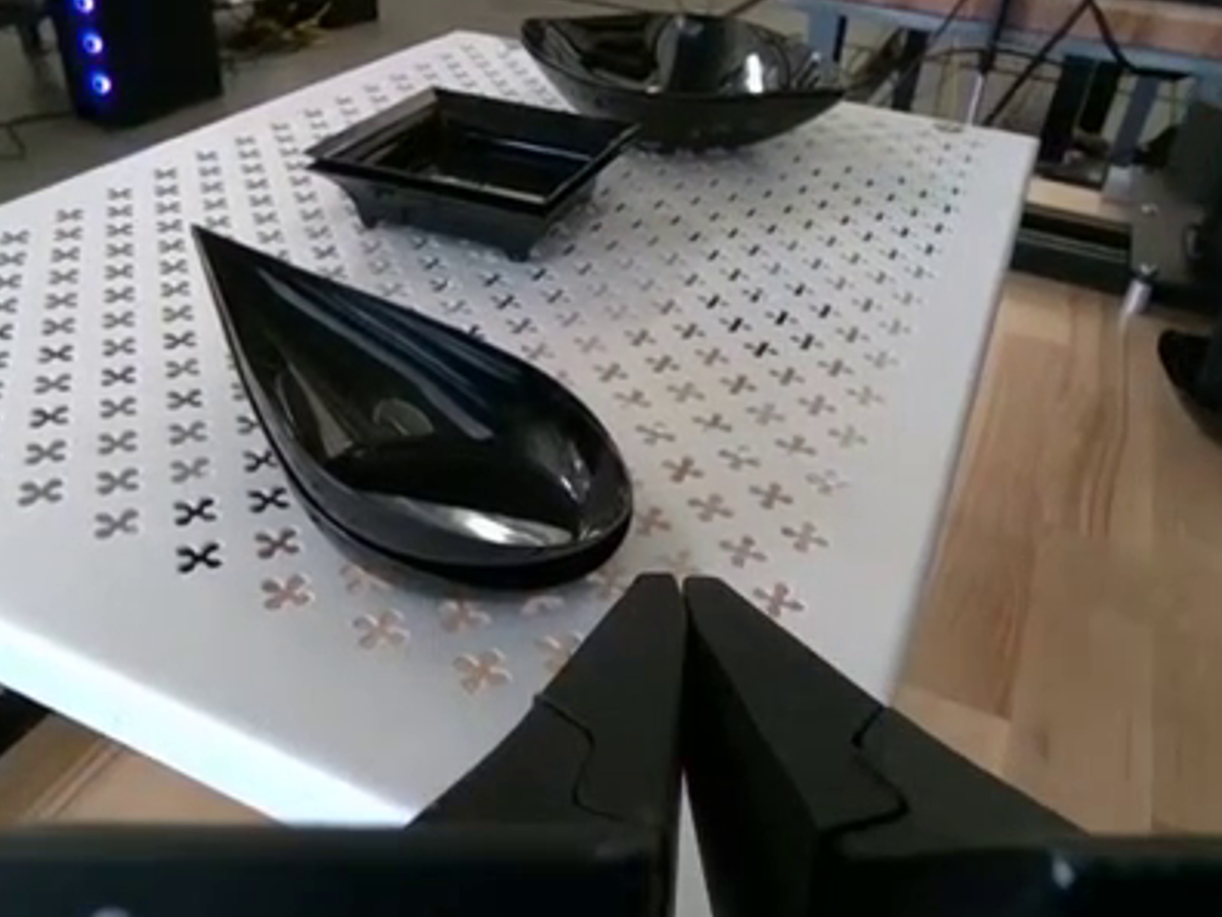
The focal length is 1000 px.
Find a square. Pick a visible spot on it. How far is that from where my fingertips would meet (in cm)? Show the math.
Where the fingertips would meet: pixel (695, 633), depth ≈ 11.0 cm
Square: pixel (473, 155), depth ≈ 26.7 cm
Ahead = object depth - fingertip depth = 26.7 - 11.0 = 15.7 cm
Right of the fingertips ≈ -4.5 cm
Down from the fingertips ≈ -10.0 cm
Straight-line distance = √(ahead² + right² + down²) = √(15.7² + (-4.5)² + (-10.0)²) = 19.2 cm
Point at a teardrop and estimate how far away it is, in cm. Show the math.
Pixel: (418, 446)
Edges: (235, 367), (627, 525)
Apparent span = √((627 - 235)² + (525 - 367)²) = 423 px
Real span ≈ 6.6 cm
Depth = focal length × real span / apparent span = 1000 × 6.6 / 423 = 15.6 cm
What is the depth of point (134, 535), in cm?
15.4
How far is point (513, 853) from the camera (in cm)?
3.4
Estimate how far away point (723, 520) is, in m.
0.166
